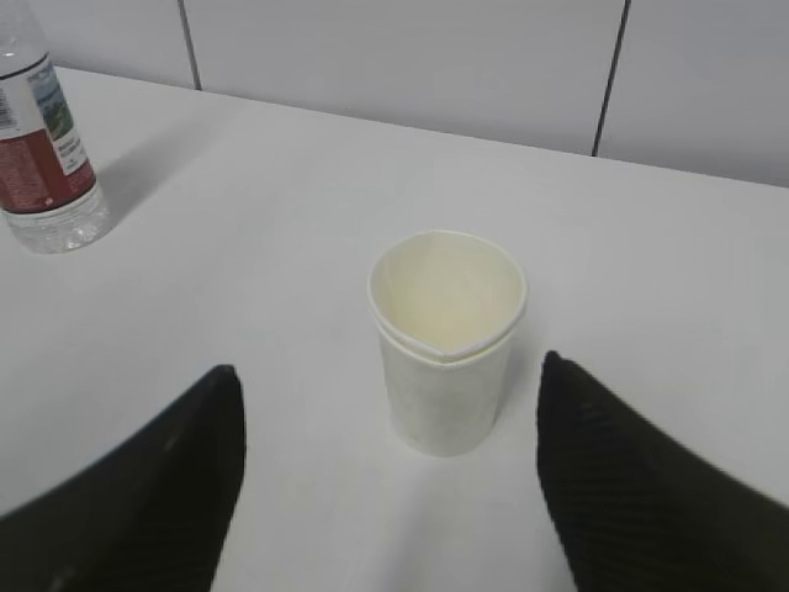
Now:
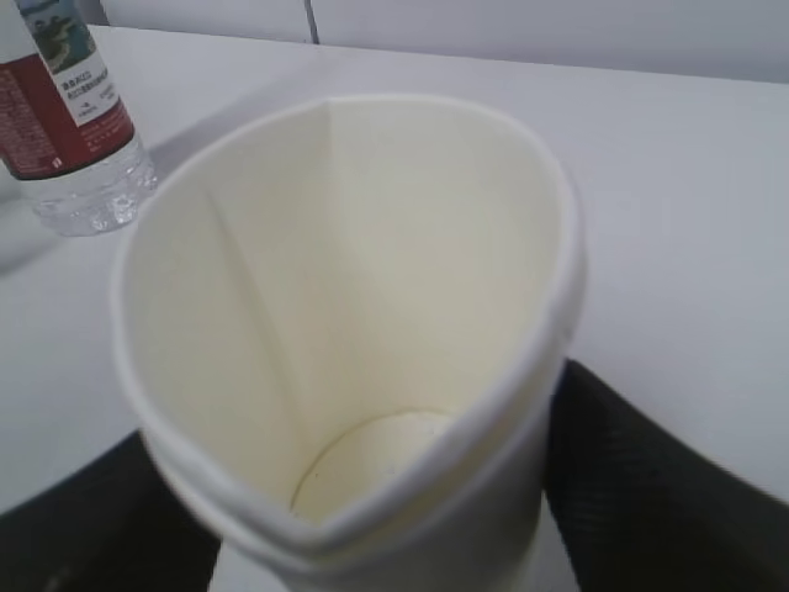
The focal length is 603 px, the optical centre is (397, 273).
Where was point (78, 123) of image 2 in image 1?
[66, 174]
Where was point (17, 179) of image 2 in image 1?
[10, 213]
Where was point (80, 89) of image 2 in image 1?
[68, 150]
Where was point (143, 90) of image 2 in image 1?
hidden
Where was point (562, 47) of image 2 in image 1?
[393, 114]
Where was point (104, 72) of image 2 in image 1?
[79, 135]
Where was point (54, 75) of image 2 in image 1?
[54, 142]
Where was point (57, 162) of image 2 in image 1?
[49, 201]
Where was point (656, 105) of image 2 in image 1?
[452, 162]
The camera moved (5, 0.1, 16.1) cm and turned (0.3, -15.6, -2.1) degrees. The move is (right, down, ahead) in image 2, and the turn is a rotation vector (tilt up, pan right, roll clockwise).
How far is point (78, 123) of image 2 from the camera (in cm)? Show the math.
Same point in image 1: (66, 174)
Lens distortion: small
With the camera's turn undone = (66, 174) rotated by (-0.3, 15.6, 2.1) degrees = (259, 179)
Shift in x = 259 − 78 = 181 px
Pixels from centre = 259 − 397 = -138 px
Depth = (focal length × move right − pixels from centre × move ahead) / shift = (603 × 5 − (-138) × 16.1) / 181 = (3015 − (-2221.8)) / 181 = 5236.8 / 181 = 28.9 cm
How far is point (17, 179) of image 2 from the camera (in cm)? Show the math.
Same point in image 1: (10, 213)
Lens distortion: small
With the camera's turn undone = (10, 213) rotated by (-0.3, 15.6, 2.1) degrees = (214, 213)
Shift in x = 214 − 17 = 197 px
Pixels from centre = 214 − 397 = -183 px
Depth = (focal length × move right − pixels from centre × move ahead) / shift = (603 × 5 − (-183) × 16.1) / 197 = (3015 − (-2946.3)) / 197 = 5961.3 / 197 = 30.3 cm
